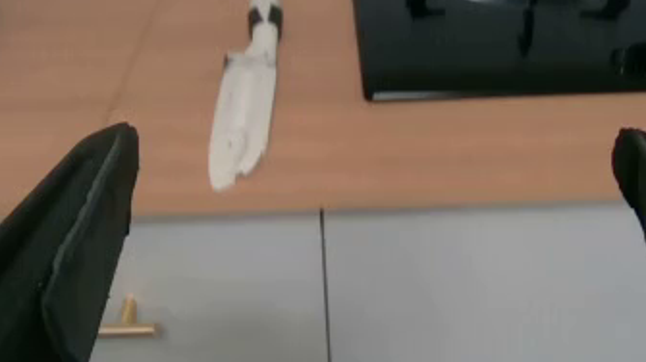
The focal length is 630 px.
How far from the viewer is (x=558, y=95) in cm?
47.1

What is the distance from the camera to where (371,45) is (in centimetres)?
52.0

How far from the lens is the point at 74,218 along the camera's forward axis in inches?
3.75

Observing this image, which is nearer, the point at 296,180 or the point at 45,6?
the point at 296,180

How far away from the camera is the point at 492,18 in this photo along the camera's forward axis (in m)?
0.555

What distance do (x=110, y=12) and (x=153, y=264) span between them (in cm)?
24.5

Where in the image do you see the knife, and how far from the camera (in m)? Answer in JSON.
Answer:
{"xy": [245, 108], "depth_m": 0.442}

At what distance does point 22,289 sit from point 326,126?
0.370 metres

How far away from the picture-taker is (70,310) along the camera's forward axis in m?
0.091

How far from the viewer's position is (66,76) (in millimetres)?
494

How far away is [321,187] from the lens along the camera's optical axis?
0.409 metres

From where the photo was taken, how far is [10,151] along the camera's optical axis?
42.9 cm

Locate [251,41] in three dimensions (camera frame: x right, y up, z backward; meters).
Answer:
(-0.058, 0.115, -0.513)

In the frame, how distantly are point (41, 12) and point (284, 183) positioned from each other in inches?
12.76

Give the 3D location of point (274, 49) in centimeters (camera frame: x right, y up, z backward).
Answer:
(-3.9, 10.8, -51.0)

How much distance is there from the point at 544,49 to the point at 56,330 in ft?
1.642

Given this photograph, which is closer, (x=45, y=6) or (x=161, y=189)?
(x=161, y=189)
